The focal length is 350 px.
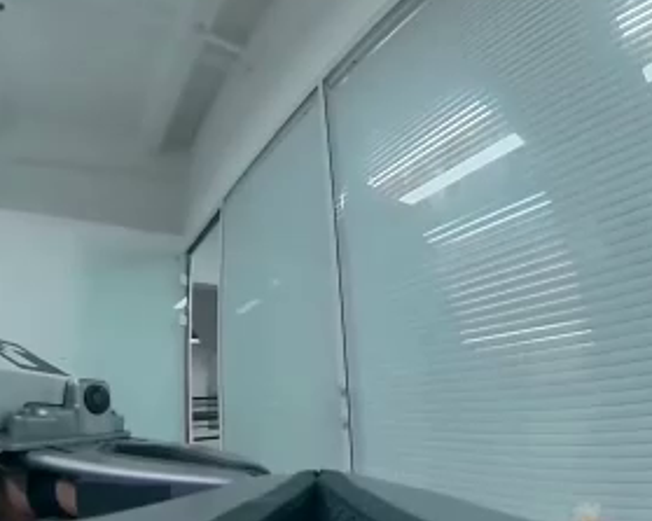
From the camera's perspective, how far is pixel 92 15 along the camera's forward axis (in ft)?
6.290

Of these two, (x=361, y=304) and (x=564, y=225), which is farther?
(x=361, y=304)

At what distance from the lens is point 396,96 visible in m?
1.096

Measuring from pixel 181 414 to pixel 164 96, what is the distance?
103.68 inches

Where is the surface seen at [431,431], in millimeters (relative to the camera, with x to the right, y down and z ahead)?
(268, 424, 805)

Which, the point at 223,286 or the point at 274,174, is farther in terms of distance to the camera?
the point at 223,286

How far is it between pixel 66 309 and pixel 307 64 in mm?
2519

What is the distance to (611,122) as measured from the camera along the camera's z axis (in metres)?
0.567

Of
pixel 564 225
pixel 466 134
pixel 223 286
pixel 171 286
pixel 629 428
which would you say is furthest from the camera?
pixel 171 286

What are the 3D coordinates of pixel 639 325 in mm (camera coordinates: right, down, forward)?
(537, 98, 486)

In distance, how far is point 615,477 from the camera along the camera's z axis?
451mm

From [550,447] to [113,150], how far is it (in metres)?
3.735

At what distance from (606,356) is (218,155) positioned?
2.566 m

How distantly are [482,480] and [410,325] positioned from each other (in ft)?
1.381

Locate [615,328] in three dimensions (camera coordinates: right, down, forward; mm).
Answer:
(514, 108, 520)

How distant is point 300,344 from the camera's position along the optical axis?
4.283 feet

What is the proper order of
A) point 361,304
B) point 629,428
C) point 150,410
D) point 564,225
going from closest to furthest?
1. point 629,428
2. point 564,225
3. point 361,304
4. point 150,410

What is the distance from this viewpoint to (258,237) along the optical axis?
1.732 m

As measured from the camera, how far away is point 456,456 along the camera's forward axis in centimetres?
73.1

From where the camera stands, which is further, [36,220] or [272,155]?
[36,220]

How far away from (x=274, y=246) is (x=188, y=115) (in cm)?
223.3

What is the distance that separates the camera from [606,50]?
0.572 metres

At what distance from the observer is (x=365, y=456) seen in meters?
0.957
